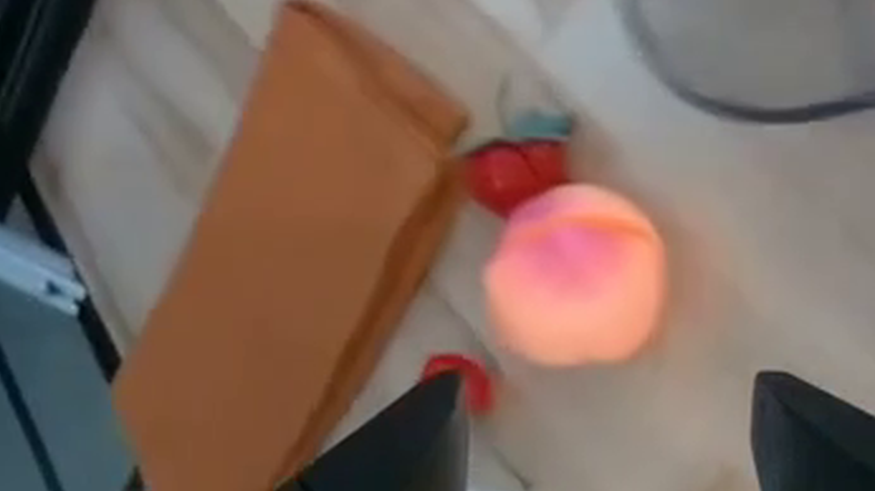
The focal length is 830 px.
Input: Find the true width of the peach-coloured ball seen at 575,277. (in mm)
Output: 53
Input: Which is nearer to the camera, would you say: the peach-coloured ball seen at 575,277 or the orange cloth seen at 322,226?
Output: peach-coloured ball
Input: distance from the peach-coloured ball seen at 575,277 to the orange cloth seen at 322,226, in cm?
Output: 14
